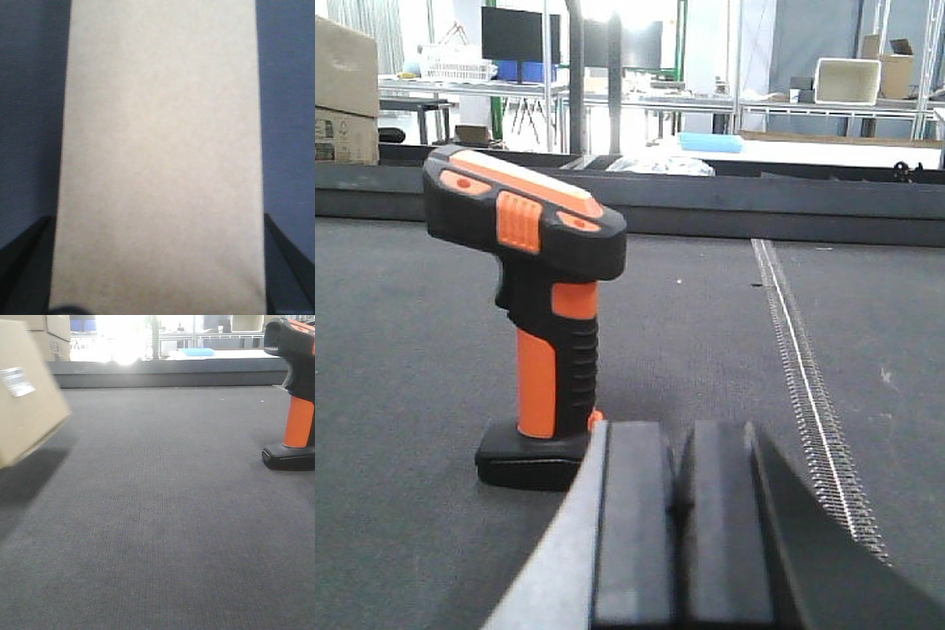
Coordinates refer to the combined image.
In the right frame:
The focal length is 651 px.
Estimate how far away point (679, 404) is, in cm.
47.3
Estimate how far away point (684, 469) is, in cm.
10.1
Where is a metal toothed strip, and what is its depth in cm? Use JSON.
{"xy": [807, 379], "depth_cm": 51.8}
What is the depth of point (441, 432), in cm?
42.6
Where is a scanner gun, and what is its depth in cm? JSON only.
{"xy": [541, 316], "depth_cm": 34.5}
